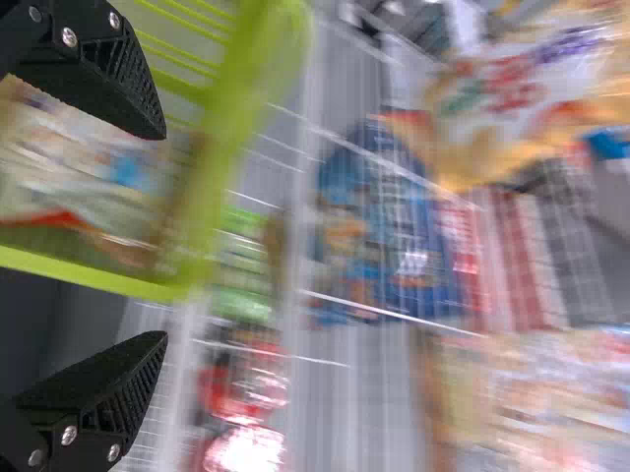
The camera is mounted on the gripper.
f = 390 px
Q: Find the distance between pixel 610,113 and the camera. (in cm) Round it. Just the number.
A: 35
